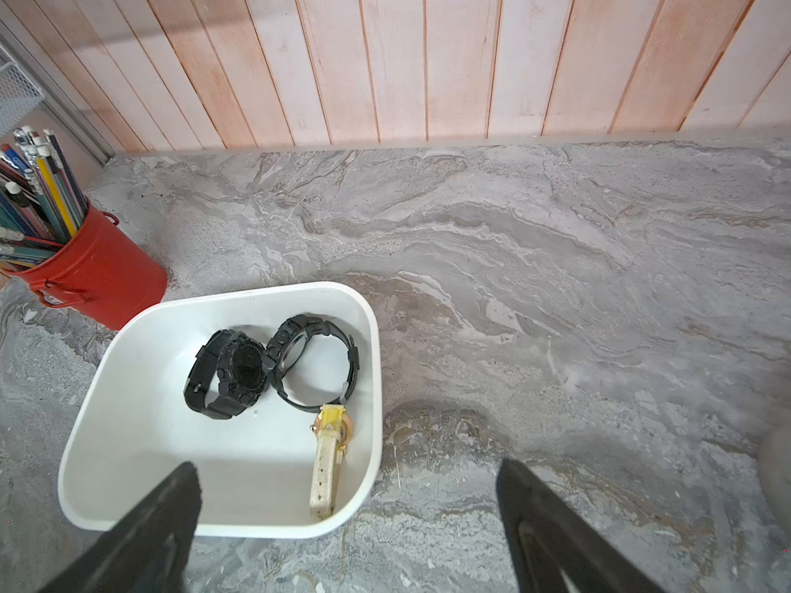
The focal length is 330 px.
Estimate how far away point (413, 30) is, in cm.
36.6
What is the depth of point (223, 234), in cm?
45.1
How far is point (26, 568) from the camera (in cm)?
29.0
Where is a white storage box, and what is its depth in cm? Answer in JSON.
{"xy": [139, 431], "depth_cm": 30.5}
